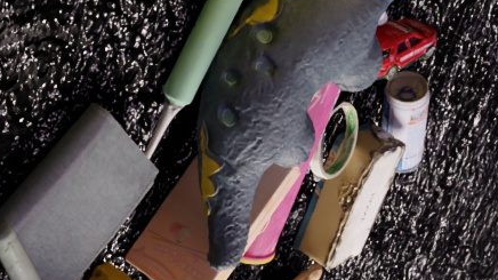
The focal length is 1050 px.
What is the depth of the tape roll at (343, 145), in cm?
113.7
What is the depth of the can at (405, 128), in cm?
126.0
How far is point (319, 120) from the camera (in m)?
0.96
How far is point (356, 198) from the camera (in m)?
1.21
